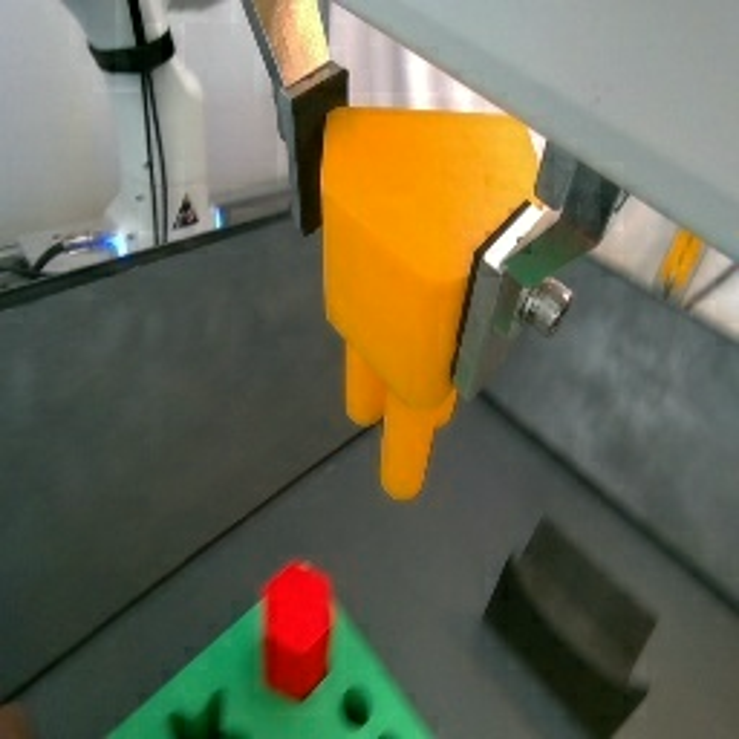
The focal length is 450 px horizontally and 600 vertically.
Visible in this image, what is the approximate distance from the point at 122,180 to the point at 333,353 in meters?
0.320

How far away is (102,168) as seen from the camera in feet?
2.562

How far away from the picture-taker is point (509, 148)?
0.137 meters

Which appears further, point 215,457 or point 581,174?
point 215,457

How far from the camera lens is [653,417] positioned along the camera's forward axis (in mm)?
549

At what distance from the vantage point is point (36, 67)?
666 millimetres

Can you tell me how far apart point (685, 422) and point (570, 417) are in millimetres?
126

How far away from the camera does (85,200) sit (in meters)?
0.782

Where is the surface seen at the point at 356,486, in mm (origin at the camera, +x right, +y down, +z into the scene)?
(-5, 97, 511)

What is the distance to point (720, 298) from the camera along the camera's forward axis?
61.3 centimetres

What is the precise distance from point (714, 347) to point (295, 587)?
0.543 meters

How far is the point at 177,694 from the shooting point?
1.003 ft

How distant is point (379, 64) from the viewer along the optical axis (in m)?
0.917

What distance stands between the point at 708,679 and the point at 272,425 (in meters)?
0.463

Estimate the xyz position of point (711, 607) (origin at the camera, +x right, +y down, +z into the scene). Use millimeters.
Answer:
(375, 189, 478)

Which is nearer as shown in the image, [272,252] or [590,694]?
[590,694]

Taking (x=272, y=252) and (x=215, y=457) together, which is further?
(x=272, y=252)

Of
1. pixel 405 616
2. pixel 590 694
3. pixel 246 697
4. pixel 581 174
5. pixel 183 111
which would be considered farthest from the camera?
pixel 183 111

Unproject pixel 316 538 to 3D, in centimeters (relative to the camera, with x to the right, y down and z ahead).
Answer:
(-4.6, 12.7, 46.1)

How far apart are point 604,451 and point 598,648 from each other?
200mm

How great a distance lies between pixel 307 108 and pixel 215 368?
1.127ft

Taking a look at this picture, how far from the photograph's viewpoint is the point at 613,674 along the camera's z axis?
1.144 feet

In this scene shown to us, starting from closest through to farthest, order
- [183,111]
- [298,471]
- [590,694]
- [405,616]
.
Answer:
[590,694] → [405,616] → [298,471] → [183,111]
